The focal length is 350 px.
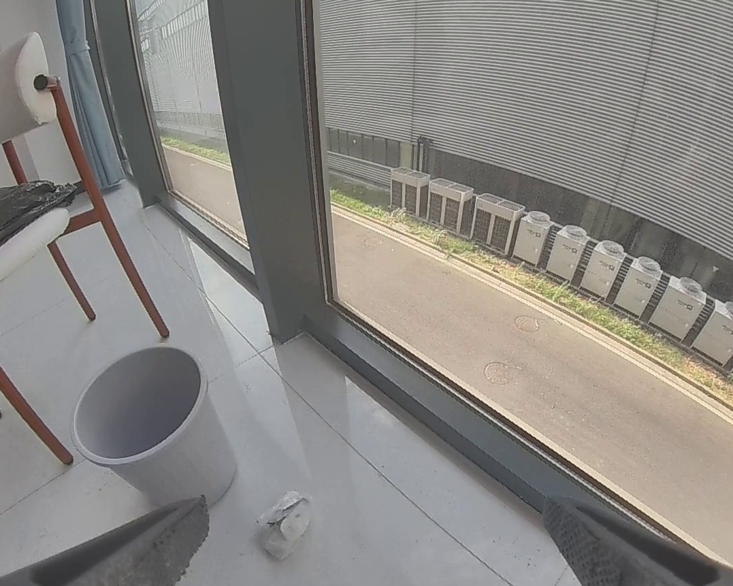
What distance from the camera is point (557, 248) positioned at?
46.7 cm

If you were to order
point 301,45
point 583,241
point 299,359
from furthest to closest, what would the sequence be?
point 299,359, point 301,45, point 583,241

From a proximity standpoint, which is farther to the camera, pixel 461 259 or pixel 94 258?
pixel 94 258

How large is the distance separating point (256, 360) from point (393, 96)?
65.1cm

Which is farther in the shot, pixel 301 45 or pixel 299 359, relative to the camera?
pixel 299 359

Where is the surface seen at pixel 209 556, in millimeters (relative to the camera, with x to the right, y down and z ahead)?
(-270, 435, 465)

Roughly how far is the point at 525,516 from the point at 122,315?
1.222 meters

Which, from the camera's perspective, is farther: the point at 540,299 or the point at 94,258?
the point at 94,258

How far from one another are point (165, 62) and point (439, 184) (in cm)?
142.0

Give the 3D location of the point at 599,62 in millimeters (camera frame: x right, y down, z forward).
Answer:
(268, -276, 327)

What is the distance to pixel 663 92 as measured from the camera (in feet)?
0.948

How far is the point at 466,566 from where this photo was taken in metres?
0.447

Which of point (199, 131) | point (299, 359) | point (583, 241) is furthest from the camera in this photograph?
point (199, 131)

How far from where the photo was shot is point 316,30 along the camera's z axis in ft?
1.890

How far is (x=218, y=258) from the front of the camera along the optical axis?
1.259 metres

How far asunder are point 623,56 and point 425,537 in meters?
0.729

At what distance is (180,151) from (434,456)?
5.311ft

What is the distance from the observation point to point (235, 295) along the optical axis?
106.4 centimetres

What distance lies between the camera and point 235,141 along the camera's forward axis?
2.025 feet

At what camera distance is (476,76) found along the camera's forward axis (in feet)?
1.462

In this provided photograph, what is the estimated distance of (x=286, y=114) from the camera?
0.634 m

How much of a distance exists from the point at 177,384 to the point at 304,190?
1.513ft

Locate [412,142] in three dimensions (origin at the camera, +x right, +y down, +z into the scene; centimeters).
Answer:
(7.4, -25.1, 56.7)
